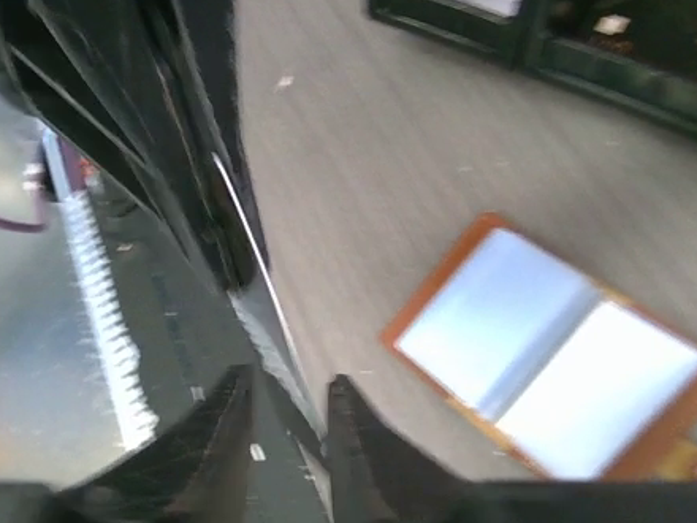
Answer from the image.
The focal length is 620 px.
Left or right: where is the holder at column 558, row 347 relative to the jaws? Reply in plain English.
right
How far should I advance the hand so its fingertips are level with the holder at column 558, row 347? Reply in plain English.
115 mm more.
